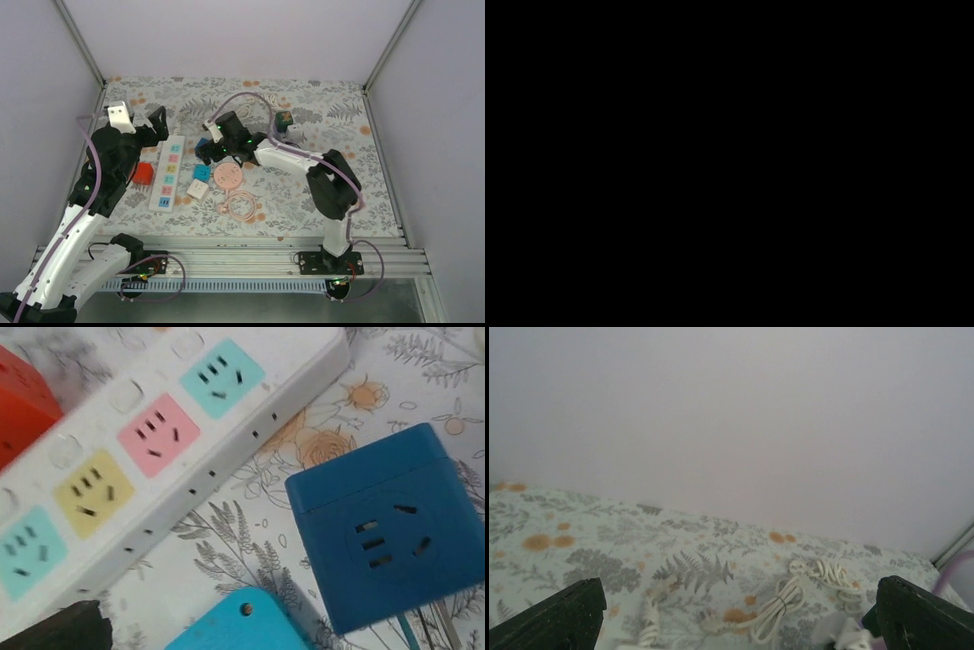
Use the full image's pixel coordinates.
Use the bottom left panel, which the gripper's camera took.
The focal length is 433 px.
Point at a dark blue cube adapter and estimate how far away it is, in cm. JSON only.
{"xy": [391, 527], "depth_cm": 14.5}
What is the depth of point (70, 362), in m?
0.28
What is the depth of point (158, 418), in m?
0.21
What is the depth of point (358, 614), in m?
0.14
